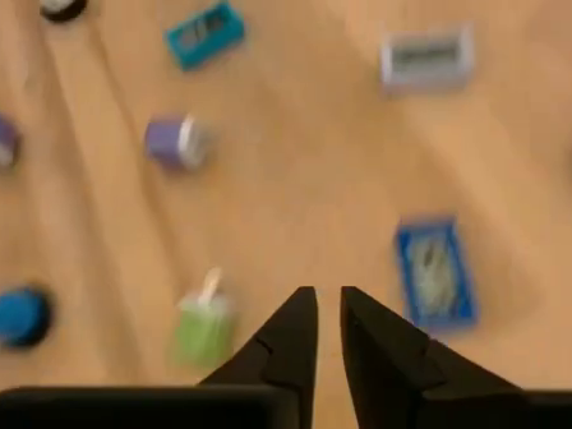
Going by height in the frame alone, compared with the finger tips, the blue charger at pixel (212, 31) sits higher.
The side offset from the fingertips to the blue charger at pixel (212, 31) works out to 0.07 m to the left.
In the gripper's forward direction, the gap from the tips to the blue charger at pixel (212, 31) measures 0.28 m.
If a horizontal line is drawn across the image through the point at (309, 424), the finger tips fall above it.
